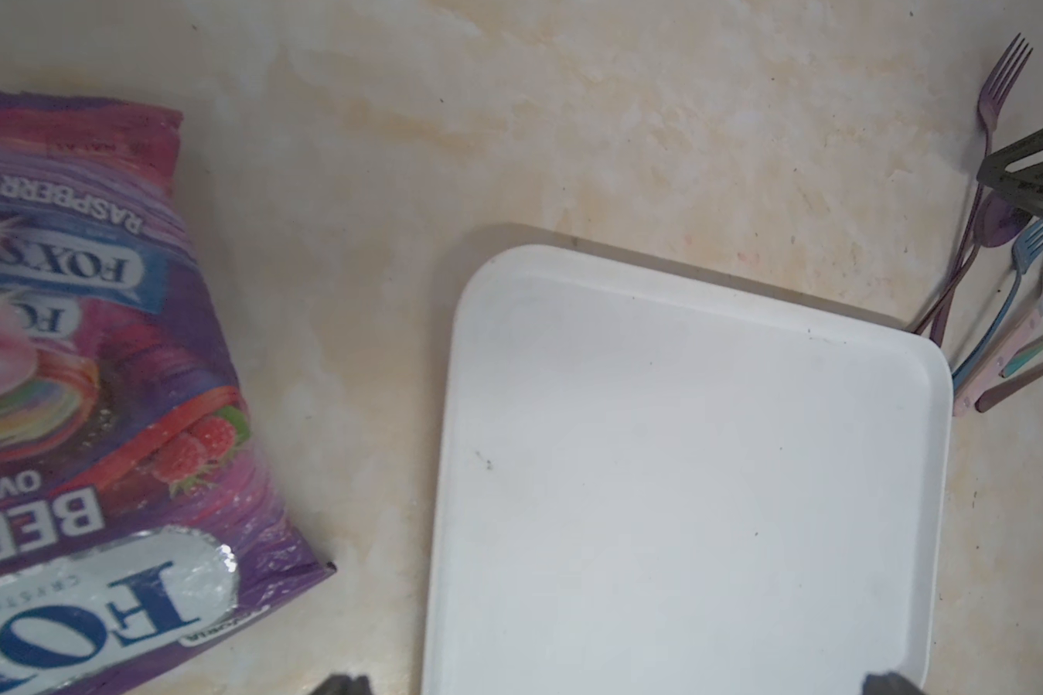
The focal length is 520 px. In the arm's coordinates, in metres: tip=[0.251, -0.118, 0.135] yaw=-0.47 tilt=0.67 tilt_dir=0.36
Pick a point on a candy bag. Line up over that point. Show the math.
Candy bag: pixel (0, 386)
Where the gripper would land: (450, 533)
Gap right in the image ≈ -0.114 m
Gap up in the image ≈ 0.053 m
Image right, in the arm's axes = (cos(yaw), sin(yaw)) = (cos(-0.47), sin(-0.47)) = (0.892, -0.453)
Image up, in the arm's axes = (-sin(yaw), cos(yaw)) = (0.453, 0.892)
Move = gap right × image right + gap up × image up = -0.114 × (0.892, -0.453) + 0.053 × (0.453, 0.892) = (-0.078, 0.099) m
Goal = tip + move = (0.251, -0.118) + (-0.078, 0.099) = (0.173, -0.019) m
Length of the move = √((-0.078)² + 0.099²) = 0.126 m
Lined up before moving (within 0.02 m)? 0.126 ≥ 0.02, so no
